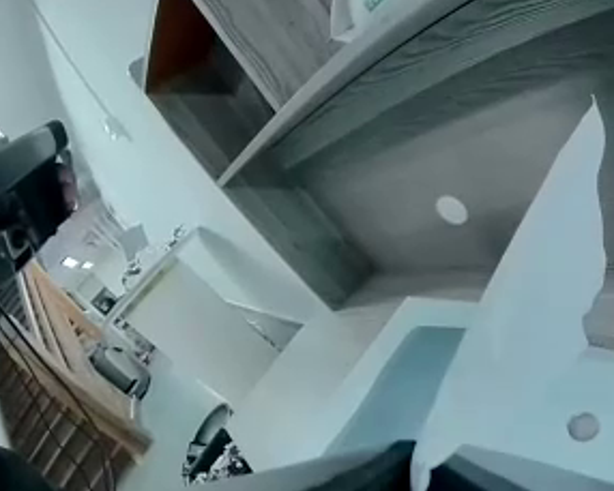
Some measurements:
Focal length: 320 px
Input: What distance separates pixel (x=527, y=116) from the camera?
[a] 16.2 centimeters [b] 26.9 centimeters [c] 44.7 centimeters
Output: b
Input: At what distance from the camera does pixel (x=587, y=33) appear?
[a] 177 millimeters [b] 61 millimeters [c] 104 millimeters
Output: a
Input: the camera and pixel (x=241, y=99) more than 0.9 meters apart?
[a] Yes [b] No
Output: b
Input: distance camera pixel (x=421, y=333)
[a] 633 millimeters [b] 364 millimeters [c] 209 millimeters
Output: b
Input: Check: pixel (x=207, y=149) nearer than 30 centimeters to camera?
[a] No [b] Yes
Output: a
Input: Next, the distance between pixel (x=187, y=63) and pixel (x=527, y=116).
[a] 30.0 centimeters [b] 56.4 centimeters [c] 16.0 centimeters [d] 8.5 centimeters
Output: b
